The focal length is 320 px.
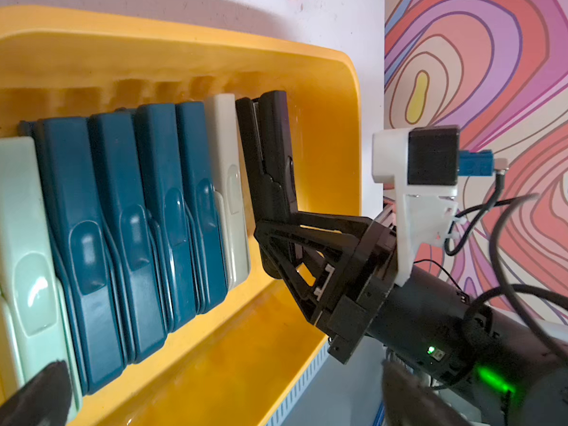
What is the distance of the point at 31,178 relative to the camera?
0.117 metres

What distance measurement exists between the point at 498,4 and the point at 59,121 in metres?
0.702

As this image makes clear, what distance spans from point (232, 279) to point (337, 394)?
0.423 metres

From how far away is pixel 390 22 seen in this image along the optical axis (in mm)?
667

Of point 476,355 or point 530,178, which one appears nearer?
point 476,355

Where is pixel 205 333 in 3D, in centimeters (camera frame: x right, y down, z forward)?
(-7.0, 9.9, 27.6)

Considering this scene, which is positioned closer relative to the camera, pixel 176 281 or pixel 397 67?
pixel 176 281

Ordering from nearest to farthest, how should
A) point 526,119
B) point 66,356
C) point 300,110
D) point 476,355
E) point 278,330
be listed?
point 66,356 → point 476,355 → point 278,330 → point 300,110 → point 526,119

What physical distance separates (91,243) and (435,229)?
8.08 inches

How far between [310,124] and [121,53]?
253mm

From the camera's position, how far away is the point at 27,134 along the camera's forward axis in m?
0.129

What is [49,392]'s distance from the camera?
7.6 centimetres

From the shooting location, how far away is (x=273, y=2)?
0.318 metres

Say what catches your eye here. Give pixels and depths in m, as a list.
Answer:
- beige pliers [226, 166]: 0.226 m
- pale green pliers [13, 225]: 0.114 m

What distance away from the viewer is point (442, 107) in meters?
0.672

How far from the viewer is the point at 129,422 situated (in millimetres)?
207

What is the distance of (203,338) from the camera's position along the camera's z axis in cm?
27.4

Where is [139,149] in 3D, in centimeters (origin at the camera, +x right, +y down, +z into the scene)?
(-8.3, -3.5, 17.1)
